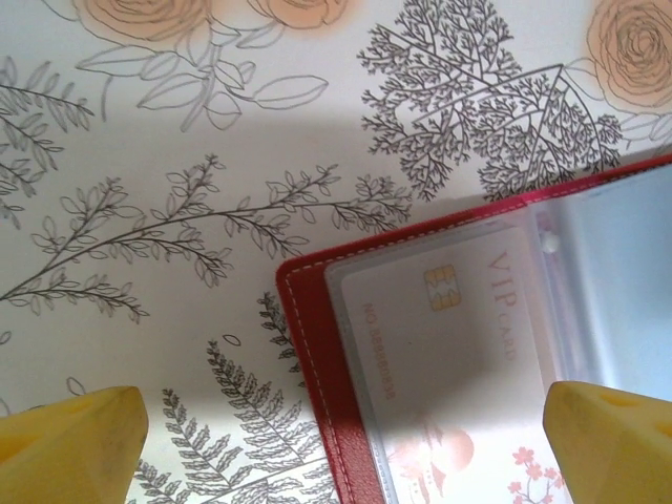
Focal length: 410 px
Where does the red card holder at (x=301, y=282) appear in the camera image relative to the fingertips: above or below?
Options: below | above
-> above
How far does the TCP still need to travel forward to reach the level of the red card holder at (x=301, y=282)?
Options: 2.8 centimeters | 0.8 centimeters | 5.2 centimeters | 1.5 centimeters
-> 2.8 centimeters
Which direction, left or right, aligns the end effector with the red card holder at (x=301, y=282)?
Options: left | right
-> left
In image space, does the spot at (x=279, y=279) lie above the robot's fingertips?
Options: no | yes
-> yes
